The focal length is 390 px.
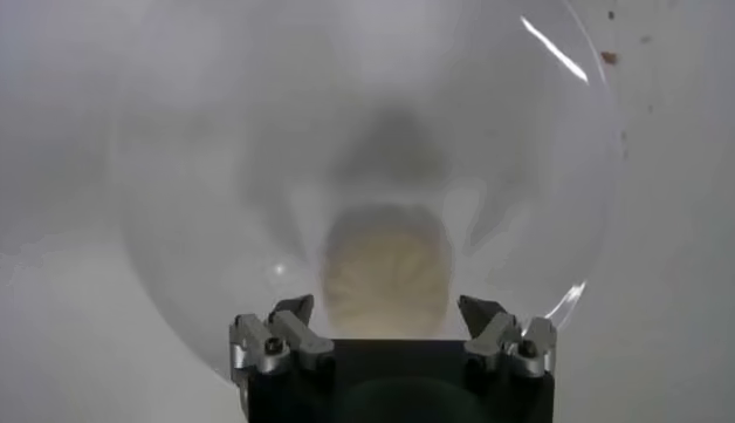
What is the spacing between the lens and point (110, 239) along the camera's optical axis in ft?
0.825

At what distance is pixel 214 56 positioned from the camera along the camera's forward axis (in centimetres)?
23.8

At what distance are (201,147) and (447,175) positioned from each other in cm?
16.1

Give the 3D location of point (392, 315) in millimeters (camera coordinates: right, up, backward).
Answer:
(18, -74, -274)

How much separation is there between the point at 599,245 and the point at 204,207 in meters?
0.273

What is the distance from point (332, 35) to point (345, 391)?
0.210 metres

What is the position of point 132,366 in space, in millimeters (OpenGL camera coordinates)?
(-156, -103, -256)

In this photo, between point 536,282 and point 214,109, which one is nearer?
point 214,109

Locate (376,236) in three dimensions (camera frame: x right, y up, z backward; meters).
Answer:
(0.006, -0.016, -0.260)

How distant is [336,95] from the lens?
254 millimetres

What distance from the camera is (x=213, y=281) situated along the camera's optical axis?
0.838 feet

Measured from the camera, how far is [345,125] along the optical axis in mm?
256

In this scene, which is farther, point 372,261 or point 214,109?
point 372,261

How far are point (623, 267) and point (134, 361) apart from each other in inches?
13.72

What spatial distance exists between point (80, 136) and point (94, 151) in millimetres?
13

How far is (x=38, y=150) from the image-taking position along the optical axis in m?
0.246

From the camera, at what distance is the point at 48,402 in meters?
0.253

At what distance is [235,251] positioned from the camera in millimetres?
255

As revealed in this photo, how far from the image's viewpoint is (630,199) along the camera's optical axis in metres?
0.279

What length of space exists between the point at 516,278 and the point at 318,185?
0.153m
